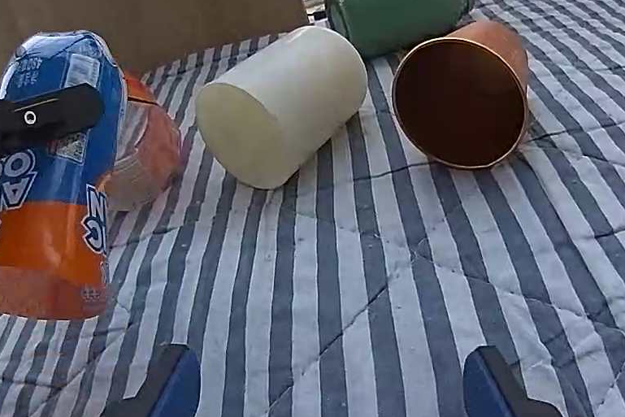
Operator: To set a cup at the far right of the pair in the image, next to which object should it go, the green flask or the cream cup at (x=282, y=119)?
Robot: the green flask
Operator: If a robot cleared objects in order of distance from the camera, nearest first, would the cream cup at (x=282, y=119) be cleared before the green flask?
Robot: yes
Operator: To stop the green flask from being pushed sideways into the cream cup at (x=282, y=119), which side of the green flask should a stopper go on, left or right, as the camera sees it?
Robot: left
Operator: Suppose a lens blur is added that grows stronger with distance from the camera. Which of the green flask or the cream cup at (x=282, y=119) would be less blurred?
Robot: the cream cup
